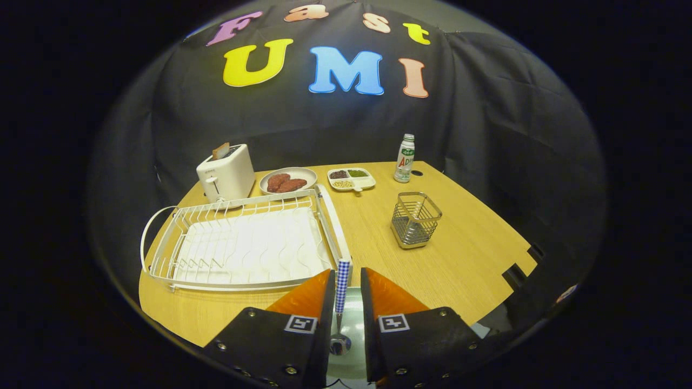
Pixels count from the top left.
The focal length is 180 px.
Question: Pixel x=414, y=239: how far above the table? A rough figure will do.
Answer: It's 0.03 m up.

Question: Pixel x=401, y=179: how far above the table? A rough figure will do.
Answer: Its height is 0.02 m.

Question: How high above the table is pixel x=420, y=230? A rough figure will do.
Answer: It's 0.05 m up.

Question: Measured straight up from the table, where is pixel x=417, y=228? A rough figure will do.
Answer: Its height is 0.06 m.

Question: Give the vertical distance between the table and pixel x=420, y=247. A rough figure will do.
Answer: Its height is 0.00 m.

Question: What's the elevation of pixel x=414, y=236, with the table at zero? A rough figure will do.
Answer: It's 0.03 m up.

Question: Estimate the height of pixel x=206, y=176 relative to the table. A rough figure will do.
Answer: Its height is 0.14 m.

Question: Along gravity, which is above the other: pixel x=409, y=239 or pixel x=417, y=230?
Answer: Pixel x=417, y=230 is higher.

